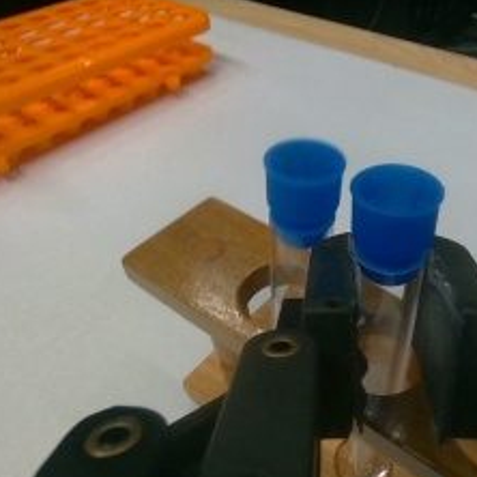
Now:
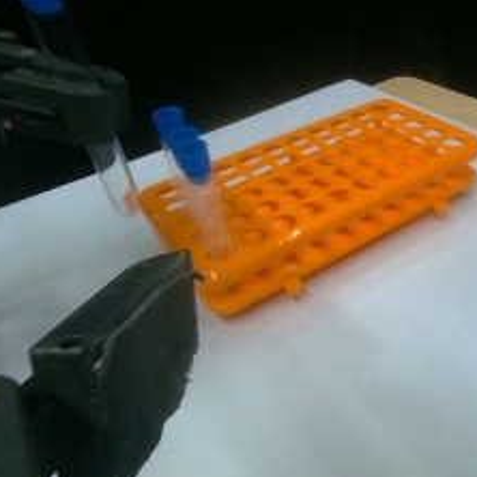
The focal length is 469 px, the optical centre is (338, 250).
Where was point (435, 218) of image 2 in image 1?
[173, 96]
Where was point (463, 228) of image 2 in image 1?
[198, 102]
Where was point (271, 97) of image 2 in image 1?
hidden
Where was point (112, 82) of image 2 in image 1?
moved
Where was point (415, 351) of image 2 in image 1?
[126, 204]
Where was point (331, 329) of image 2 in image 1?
[43, 199]
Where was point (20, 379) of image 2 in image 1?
out of view
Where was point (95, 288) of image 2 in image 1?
out of view
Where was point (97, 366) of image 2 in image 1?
on the gripper
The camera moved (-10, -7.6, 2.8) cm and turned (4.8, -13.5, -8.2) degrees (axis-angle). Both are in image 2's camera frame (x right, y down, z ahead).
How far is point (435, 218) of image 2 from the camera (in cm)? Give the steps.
In image 1: (173, 96)
Lens distortion: small
Without the rotation = (173, 96) rotated by (-4.8, 13.5, 8.2) degrees = (311, 132)
Parallax in x = 311 - 435 = -124 px
Pixels from centre = 311 - 338 = -27 px
Depth = (focal length * move right - pixels from centre * move ahead) / parallax = (469 * (-10) - (-27) * 2.8) / (-124) = (-4690 - (-75.6)) / (-124) = -4614.4 / (-124) = 37.2 cm
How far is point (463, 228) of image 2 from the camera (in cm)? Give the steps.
In image 1: (198, 102)
Lens distortion: small
Without the rotation = (198, 102) rotated by (-4.8, 13.5, 8.2) degrees = (332, 139)
Parallax in x = 332 - 463 = -131 px
Pixels from centre = 332 - 338 = -6 px
Depth = (focal length * move right - pixels from centre * move ahead) / parallax = (469 * (-10) - (-6) * 2.8) / (-131) = (-4690 - (-16.8)) / (-131) = -4673.2 / (-131) = 35.7 cm
